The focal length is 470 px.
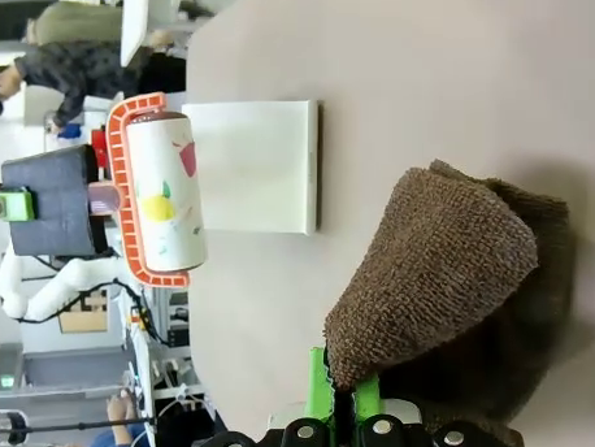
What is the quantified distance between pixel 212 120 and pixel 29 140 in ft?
18.74

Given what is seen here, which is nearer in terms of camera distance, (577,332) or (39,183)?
(577,332)

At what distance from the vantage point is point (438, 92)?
245 mm

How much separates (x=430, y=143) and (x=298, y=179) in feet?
0.42

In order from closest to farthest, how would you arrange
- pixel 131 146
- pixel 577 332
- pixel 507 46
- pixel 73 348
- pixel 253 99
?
pixel 577 332, pixel 507 46, pixel 131 146, pixel 253 99, pixel 73 348

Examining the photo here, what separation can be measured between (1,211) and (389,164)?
279 mm

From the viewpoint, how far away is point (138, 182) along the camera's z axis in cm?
27.8

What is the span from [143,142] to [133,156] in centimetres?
1.2

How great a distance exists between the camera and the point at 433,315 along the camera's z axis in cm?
11.2

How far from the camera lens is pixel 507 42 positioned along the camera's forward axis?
0.650 feet

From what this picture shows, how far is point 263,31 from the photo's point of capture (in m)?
0.45

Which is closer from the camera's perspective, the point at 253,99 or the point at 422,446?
the point at 422,446

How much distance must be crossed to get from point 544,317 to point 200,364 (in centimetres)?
66.9

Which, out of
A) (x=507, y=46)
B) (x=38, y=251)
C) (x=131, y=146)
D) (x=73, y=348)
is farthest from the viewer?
(x=73, y=348)

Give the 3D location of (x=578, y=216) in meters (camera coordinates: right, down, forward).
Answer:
(0.116, -0.004, 0.172)

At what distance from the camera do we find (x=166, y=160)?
27.7cm

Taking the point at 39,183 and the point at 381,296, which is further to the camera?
the point at 39,183

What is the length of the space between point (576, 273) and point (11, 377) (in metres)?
5.91

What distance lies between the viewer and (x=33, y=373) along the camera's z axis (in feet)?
15.73

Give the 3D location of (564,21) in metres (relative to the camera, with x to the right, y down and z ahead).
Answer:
(0.115, -0.085, 0.167)

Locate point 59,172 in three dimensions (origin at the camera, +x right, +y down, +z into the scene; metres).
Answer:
(-0.167, -0.037, 0.304)

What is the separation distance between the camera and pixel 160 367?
2.20 meters

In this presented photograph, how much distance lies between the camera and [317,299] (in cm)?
38.2
